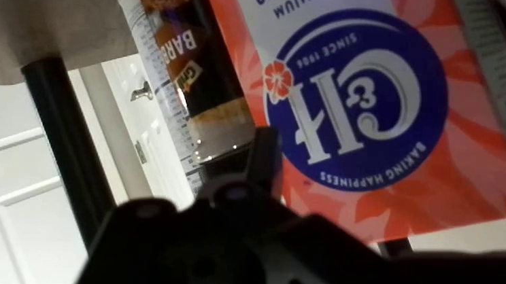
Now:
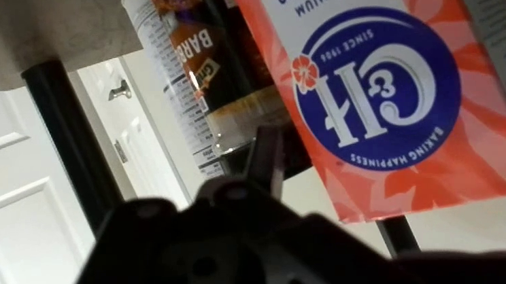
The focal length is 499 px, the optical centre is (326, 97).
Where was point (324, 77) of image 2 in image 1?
[298, 85]
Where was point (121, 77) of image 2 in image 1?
[144, 79]
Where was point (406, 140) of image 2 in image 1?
[384, 157]
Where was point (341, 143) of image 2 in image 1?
[311, 159]
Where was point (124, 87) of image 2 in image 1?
[146, 88]
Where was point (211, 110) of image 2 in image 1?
[191, 116]
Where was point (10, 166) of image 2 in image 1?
[33, 159]
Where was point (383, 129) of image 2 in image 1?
[360, 144]
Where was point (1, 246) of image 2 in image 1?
[19, 238]
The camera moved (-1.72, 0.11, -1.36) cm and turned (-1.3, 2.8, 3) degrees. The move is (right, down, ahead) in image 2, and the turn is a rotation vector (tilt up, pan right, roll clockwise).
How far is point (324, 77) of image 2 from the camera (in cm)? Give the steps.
Same point in image 1: (298, 85)
Lens distortion: small
Corrected for the turn = (298, 85) rotated by (1.3, -2.8, -3) degrees = (273, 76)
Disparity in x = 273 - 324 = -51 px
Pixels from centre = 273 - 326 = -53 px
Depth = (focal length * move right - pixels from centre * move ahead) / disparity = (499 * (-1.72) - (-53) * (-1.36)) / (-51) = (-858.28 - 72.08) / (-51) = -930.36 / (-51) = 18.2 cm
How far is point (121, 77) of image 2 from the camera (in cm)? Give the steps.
Same point in image 1: (144, 79)
Lens distortion: small
Corrected for the turn = (144, 79) rotated by (1.3, -2.8, -3) degrees = (115, 78)
Disparity in x = 115 - 121 = -6 px, too small to triangulate
Depth ≈ 164.0 cm
